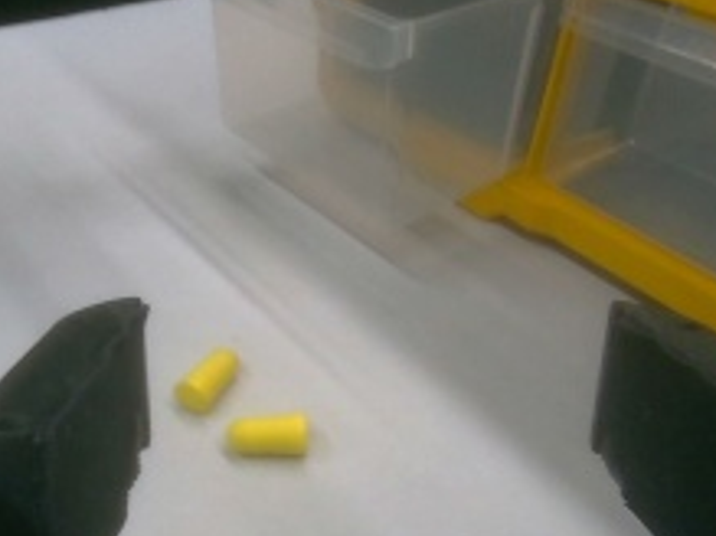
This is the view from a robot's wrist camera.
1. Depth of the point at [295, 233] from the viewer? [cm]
Depth: 30.6 cm.
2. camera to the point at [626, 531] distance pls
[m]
0.205 m.
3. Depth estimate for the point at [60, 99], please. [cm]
It's roughly 39.6 cm from the lens.
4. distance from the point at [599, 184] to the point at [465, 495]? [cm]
Somewhere around 14.3 cm.
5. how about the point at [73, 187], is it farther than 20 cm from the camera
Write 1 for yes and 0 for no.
1
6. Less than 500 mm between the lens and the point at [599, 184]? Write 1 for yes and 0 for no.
1
